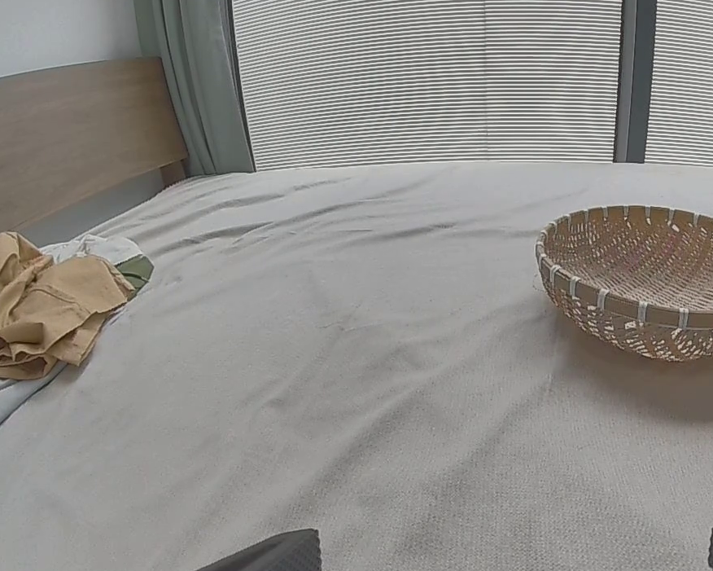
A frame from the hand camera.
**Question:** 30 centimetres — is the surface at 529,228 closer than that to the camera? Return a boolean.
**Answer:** false

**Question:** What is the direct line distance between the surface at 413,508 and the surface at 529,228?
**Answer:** It comes to 534 millimetres.

